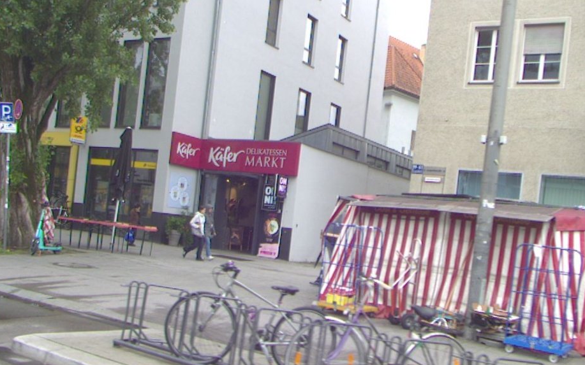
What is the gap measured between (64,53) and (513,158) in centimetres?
1305

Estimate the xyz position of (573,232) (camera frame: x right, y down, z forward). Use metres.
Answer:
(4.37, 0.76, 9.60)

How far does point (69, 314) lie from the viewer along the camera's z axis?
8500 mm

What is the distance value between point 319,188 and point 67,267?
13.0 m

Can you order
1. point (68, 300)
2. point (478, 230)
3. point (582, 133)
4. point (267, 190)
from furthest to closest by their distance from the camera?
point (267, 190), point (582, 133), point (478, 230), point (68, 300)

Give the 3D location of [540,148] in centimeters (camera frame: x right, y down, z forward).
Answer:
(754, -99, 1896)

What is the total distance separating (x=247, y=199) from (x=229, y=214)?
5.36 feet

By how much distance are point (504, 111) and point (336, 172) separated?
16.2 m

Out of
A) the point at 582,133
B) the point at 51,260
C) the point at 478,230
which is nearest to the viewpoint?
the point at 478,230

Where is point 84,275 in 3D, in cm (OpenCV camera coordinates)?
(-404, 175, 1231)

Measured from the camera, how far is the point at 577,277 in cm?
942

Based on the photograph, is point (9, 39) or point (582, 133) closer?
point (9, 39)

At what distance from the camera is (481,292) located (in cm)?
953

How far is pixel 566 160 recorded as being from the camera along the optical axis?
18.5 m

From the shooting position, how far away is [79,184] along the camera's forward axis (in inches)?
1083

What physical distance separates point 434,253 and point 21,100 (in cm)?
1096

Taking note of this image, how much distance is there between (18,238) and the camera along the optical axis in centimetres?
1577

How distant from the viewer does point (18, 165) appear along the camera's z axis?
1576 cm

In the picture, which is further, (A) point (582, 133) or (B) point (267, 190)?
(B) point (267, 190)

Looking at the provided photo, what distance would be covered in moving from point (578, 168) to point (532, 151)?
56.1 inches

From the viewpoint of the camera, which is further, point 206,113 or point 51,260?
point 206,113

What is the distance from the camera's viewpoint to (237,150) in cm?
2497

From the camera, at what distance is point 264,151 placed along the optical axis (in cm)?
2424
